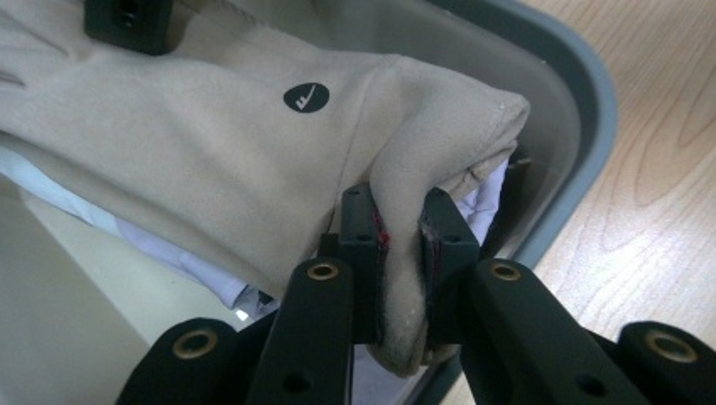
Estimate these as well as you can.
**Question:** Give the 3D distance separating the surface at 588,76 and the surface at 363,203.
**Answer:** ~7.0 cm.

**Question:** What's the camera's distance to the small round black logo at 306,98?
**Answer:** ~12.4 cm.

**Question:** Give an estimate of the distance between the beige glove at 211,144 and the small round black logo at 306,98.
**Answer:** ~3.4 cm.

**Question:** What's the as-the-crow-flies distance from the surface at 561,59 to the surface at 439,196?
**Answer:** ~5.7 cm.

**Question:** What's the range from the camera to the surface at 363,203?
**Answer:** ~9.1 cm.

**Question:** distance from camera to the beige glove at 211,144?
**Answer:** ~11.7 cm.

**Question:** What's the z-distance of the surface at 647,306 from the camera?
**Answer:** ~15.7 cm.

